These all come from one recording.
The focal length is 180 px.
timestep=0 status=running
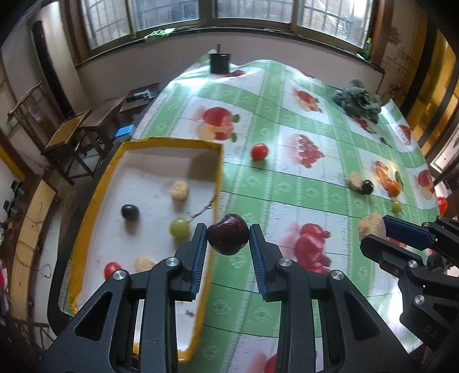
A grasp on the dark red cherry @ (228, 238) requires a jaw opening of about 28 millimeters.
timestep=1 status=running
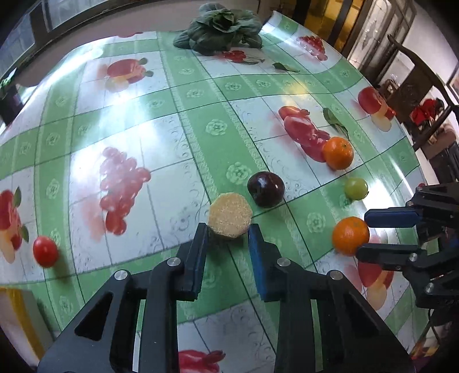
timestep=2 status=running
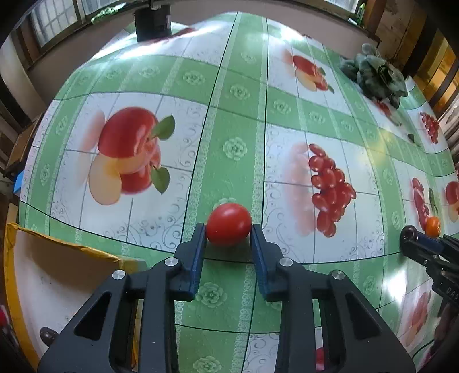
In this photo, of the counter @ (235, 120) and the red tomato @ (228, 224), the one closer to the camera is the red tomato.
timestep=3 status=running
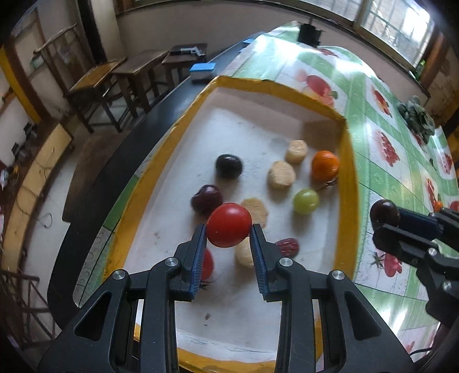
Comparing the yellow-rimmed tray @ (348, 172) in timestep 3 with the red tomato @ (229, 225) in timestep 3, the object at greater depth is the yellow-rimmed tray.
